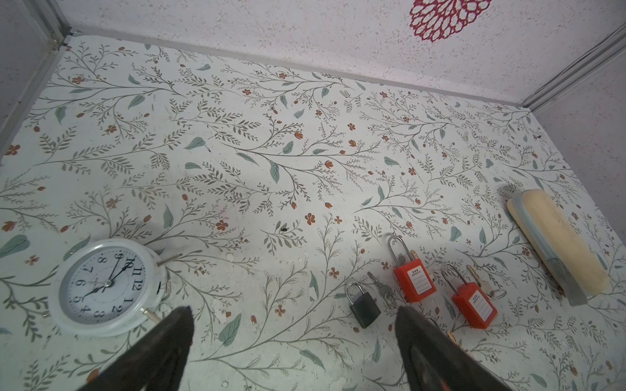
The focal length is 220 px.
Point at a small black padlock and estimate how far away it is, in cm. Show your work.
Location: (364, 309)
Edges: (350, 309), (371, 296)
Size in pixels = √((371 - 350)² + (309 - 296)²) = 25 px
Physical size ≈ 3.3 cm
Depth = focal length · physical size / size in pixels = 220 · 3.3 / 25 = 29.0 cm
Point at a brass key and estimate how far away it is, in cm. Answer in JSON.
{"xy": [481, 282], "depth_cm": 34.9}
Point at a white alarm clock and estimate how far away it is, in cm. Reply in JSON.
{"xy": [101, 287], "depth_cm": 21.0}
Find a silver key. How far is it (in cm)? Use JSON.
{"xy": [380, 287], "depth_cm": 31.0}
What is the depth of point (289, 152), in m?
0.376
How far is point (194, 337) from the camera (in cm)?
24.0
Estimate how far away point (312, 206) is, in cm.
34.2
